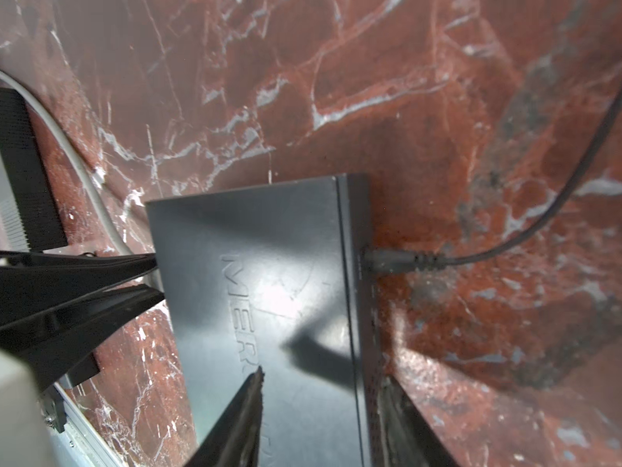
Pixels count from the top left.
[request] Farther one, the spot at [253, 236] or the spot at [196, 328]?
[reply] spot at [196, 328]
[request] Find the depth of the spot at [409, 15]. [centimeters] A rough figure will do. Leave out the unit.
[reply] 8
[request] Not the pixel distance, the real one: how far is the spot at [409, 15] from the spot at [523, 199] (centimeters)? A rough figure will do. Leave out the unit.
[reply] 6
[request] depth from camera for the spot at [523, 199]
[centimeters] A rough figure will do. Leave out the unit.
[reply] 8
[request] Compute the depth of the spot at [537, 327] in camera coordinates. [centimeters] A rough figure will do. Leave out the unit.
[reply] 8
